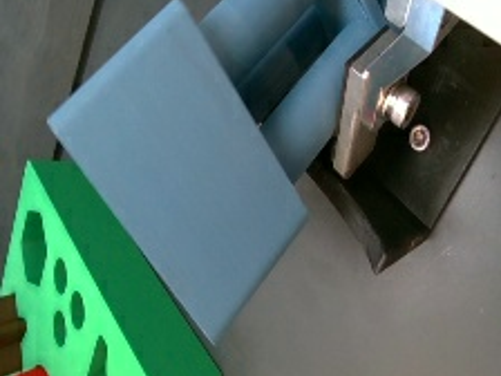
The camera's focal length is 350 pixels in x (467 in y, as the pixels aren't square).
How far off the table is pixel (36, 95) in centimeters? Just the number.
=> 3
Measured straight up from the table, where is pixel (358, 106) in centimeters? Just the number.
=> 8
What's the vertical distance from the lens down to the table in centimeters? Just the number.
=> 19
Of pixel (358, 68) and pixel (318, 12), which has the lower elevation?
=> pixel (318, 12)
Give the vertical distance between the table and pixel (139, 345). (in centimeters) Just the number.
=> 4
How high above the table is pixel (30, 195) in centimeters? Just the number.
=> 5
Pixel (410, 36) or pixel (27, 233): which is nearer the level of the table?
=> pixel (27, 233)
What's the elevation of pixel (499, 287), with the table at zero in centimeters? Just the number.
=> 0
